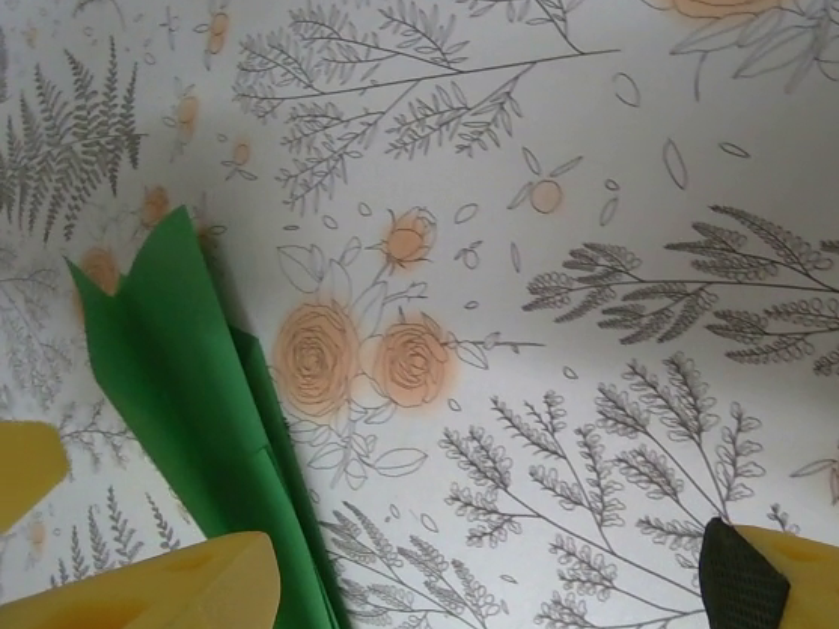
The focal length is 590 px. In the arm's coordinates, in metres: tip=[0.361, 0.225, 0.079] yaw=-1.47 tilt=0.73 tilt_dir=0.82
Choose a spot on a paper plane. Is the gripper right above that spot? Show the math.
Paper plane: pixel (181, 370)
Going straight down, the gripper lands at: (620, 491)
Gap right in the picture: about -0.165 m
Gap up in the picture: about 0.034 m
Picture right, in the arm's axes = (cos(yaw), sin(yaw)) = (cos(-1.47), sin(-1.47)) = (0.101, -0.995)
Picture up, in the arm's axes = (-sin(yaw), cos(yaw)) = (0.995, 0.101)
Move = gap right * picture right + gap up * picture up = -0.165 * (0.101, -0.995) + 0.034 * (0.995, 0.101) = (0.017, 0.168) m
Target = tip + move = (0.361, 0.225) + (0.017, 0.168) = (0.378, 0.393) m
Length of the move = sqrt(0.017^2 + 0.168^2) = 0.169 m
Lined up (within 0.02 m)? 0.169 >= 0.02, so no
